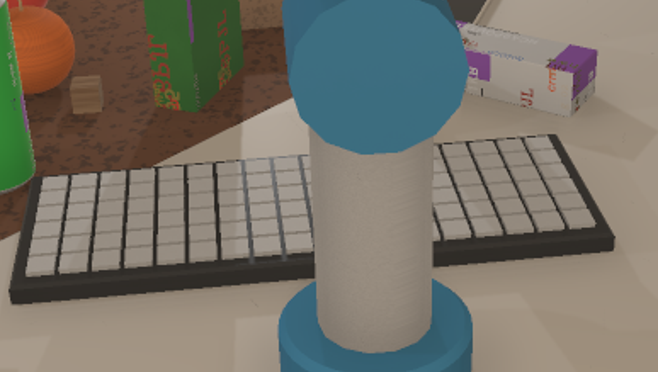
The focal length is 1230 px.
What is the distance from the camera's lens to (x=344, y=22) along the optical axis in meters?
0.51

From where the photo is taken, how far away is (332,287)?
0.60 m

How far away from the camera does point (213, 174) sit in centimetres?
81.4

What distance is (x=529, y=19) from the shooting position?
41.48 inches

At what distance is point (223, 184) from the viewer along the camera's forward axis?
31.36 inches

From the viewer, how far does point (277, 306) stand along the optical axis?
70.9 centimetres
